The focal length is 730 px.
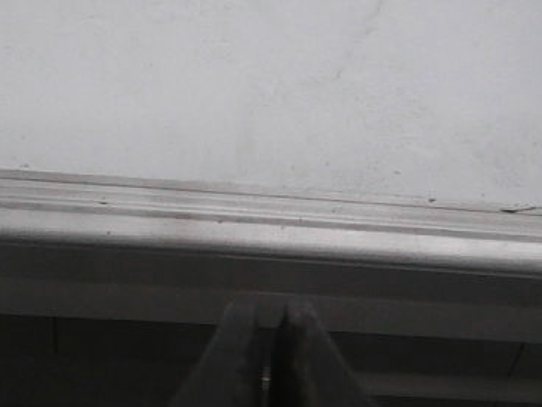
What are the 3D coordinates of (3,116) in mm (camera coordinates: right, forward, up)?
(-74, 201, 24)

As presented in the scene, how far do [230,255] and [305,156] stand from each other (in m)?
0.036

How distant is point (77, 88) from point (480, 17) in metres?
0.121

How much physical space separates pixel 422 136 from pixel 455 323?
56 millimetres

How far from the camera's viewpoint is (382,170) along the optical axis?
0.699 feet

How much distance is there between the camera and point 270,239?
205 millimetres

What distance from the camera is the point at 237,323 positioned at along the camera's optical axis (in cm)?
10.4

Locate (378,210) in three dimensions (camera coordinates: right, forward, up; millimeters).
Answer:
(31, 211, -2)

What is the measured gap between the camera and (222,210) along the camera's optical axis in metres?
0.205

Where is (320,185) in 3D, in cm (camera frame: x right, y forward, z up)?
(1.4, 21.1, 0.5)

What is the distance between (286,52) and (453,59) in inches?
1.99

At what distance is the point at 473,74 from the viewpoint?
0.217 meters

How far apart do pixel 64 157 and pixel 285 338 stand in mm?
121

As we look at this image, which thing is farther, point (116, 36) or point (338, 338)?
point (338, 338)

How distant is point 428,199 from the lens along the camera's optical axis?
21.5 cm

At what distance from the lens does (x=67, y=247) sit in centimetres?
19.6

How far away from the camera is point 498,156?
21.7 centimetres

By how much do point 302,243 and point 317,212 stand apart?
1.0cm

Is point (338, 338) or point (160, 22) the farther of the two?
point (338, 338)

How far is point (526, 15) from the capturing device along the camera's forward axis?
0.219m

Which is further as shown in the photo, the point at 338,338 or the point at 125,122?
the point at 338,338
